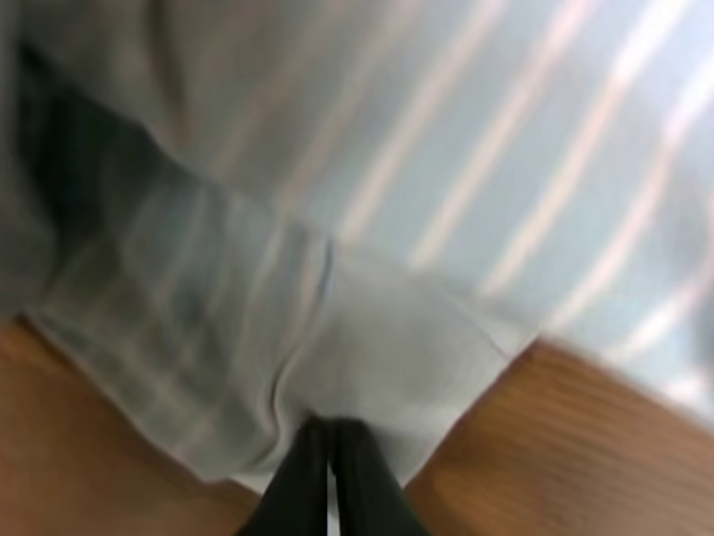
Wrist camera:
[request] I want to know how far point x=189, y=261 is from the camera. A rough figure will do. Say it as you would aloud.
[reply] ninety-six millimetres
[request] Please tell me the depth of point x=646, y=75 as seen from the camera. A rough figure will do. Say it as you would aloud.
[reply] seventy-one millimetres
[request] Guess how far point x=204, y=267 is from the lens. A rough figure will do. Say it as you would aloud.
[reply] ninety-six millimetres
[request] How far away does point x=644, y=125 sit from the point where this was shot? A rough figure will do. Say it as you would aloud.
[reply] seventy-four millimetres
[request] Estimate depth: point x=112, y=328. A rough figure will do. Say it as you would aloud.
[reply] one hundred four millimetres
